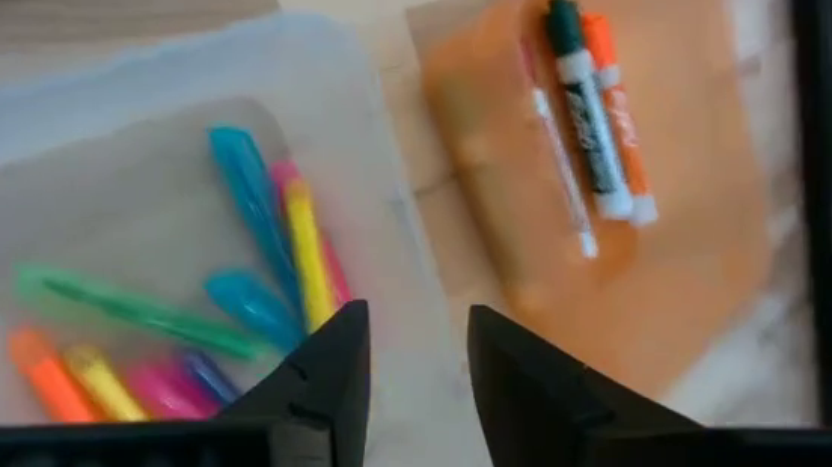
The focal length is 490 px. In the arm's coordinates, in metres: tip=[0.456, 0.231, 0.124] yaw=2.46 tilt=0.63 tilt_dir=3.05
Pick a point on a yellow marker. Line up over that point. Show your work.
Yellow marker: pixel (86, 363)
Where the gripper would land: (281, 285)
Gap right in the image ≈ -0.066 m
Gap up in the image ≈ -0.023 m
Image right, in the arm's axes = (cos(yaw), sin(yaw)) = (cos(2.46), sin(2.46)) = (-0.777, 0.630)
Image up, in the arm's axes = (-sin(yaw), cos(yaw)) = (-0.630, -0.777)
Move = gap right * image right + gap up * image up = -0.066 * (-0.777, 0.630) + (-0.023) * (-0.630, -0.777) = (0.066, -0.024) m
Goal = tip + move = (0.456, 0.231) + (0.066, -0.024) = (0.522, 0.207) m
Distance to move = sqrt(0.066^2 + (-0.024)^2) = 0.070 m
Lined up before the move (within 0.02 m)? 0.070 >= 0.02, so no
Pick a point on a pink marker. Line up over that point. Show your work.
Pink marker: pixel (171, 395)
Where the gripper would land: (281, 285)
Gap right in the image ≈ -0.040 m
Gap up in the image ≈ -0.038 m
Image right, in the arm's axes = (cos(yaw), sin(yaw)) = (cos(2.46), sin(2.46)) = (-0.777, 0.630)
Image up, in the arm's axes = (-sin(yaw), cos(yaw)) = (-0.630, -0.777)
Move = gap right * image right + gap up * image up = -0.040 * (-0.777, 0.630) + (-0.038) * (-0.630, -0.777) = (0.055, 0.004) m
Goal = tip + move = (0.456, 0.231) + (0.055, 0.004) = (0.511, 0.235) m
Distance to move = sqrt(0.055^2 + 0.004^2) = 0.055 m
Lined up before the move (within 0.02 m)? 0.055 >= 0.02, so no
